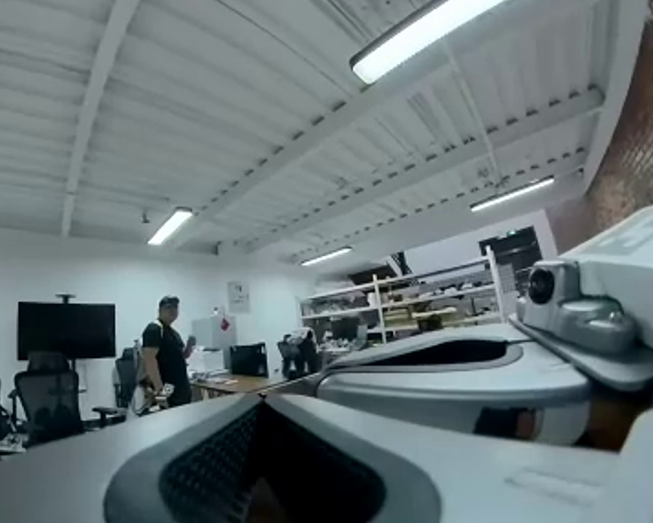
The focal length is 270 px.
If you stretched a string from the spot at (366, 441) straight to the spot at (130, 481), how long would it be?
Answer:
6.4 cm
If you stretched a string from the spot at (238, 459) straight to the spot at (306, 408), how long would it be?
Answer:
3.2 cm
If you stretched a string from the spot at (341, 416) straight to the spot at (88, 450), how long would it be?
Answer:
7.9 cm
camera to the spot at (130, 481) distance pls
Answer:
4.3 cm
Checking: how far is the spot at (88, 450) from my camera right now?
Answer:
4.8 cm
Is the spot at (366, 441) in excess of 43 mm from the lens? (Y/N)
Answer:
Y
